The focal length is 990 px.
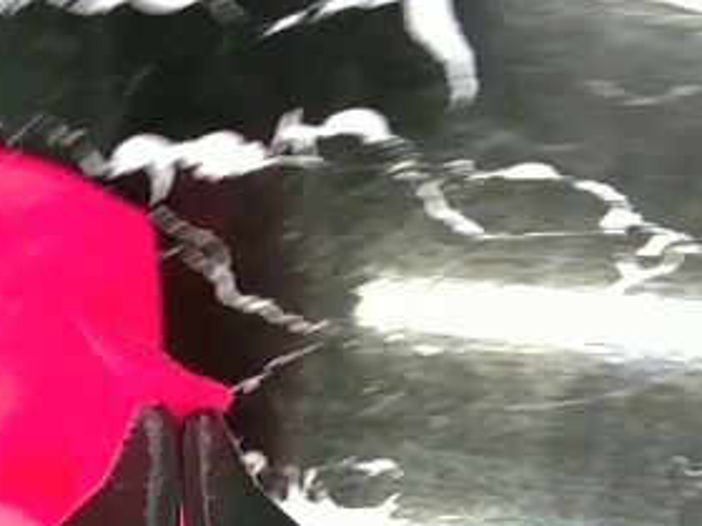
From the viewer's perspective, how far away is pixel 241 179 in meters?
0.192

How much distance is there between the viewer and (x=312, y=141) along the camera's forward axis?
0.189 metres

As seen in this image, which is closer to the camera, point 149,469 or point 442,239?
point 149,469

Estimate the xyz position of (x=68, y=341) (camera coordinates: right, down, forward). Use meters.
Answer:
(-0.060, 0.017, 0.204)

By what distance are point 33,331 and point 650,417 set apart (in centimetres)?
12.9

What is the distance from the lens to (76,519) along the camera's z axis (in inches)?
3.82

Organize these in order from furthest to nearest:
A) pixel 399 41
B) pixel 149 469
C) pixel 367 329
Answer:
1. pixel 367 329
2. pixel 399 41
3. pixel 149 469

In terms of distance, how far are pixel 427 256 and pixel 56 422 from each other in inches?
3.52

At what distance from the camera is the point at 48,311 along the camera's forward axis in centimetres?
20.2

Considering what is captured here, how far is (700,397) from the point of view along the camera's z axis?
0.679 ft

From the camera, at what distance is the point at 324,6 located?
0.179 m

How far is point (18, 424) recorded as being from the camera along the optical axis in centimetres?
21.4

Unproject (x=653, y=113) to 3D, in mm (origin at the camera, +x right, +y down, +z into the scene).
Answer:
(52, -26, 184)

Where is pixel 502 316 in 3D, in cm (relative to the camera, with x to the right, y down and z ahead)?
(2.9, 1.1, 20.2)

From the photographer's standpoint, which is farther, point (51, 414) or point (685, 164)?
point (51, 414)

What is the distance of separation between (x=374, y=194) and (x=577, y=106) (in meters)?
0.039

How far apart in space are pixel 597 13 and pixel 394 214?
0.050 metres

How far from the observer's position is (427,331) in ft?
0.670

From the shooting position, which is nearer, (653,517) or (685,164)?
(685,164)

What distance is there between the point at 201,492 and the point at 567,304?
11.0cm

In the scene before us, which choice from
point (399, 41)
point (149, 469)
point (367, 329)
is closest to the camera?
point (149, 469)

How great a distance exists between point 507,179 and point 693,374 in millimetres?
55

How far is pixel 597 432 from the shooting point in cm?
21.2
